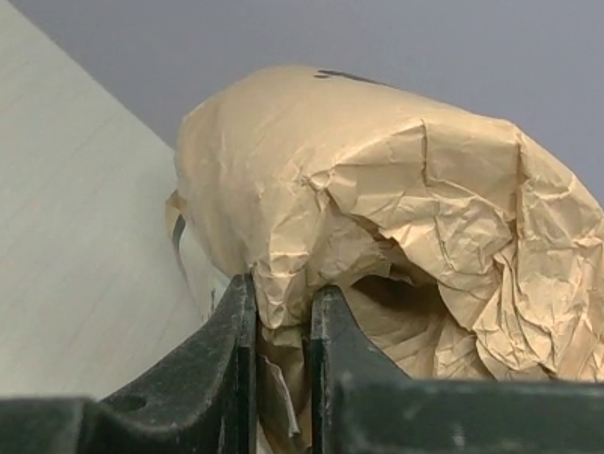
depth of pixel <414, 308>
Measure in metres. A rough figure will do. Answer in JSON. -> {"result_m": 0.15}
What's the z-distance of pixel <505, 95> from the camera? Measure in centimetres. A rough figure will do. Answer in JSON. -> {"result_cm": 44}
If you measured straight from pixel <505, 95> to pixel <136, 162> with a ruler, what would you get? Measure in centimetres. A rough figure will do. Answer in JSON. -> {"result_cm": 27}
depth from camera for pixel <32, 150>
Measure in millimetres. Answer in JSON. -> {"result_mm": 294}
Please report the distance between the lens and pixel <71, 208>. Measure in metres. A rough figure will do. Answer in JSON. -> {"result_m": 0.29}
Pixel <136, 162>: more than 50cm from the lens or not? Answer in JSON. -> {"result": false}
